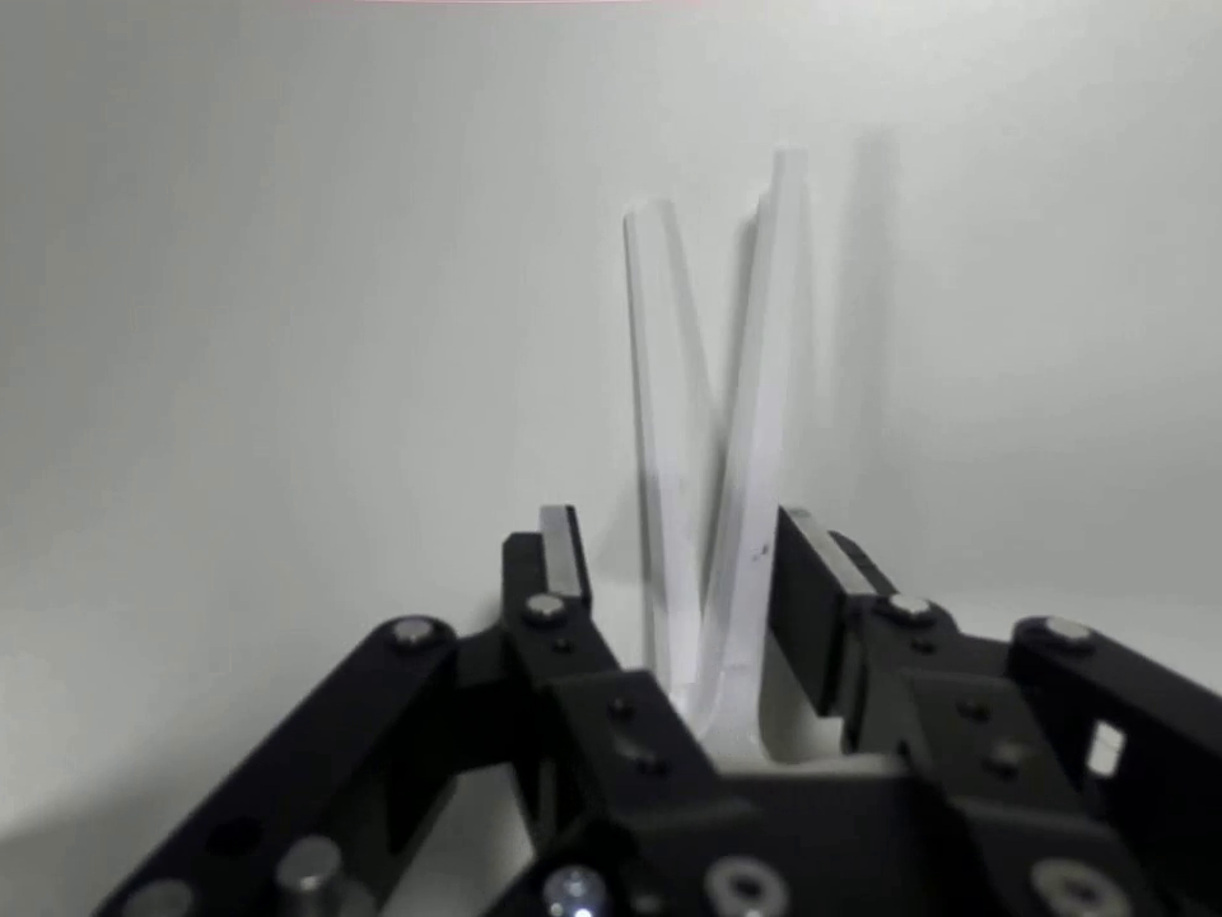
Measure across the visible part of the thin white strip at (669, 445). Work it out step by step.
True span ~ 10.2 cm
Edge pixels: (654, 202), (686, 708)
Span in pixels = sqrt((686 - 654)**2 + (708 - 202)**2) = 507 px
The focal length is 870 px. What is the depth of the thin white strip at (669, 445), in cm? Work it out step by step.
Depth = focal length * true span / span in pixels = 870 * 10.2 / 507 = 17.5 cm
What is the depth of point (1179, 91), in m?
0.160
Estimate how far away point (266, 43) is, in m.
0.193
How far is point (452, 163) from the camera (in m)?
0.185
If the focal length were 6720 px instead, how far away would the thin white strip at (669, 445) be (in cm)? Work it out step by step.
Depth = focal length * true span / span in pixels = 6720 * 10.2 / 507 = 135.2 cm
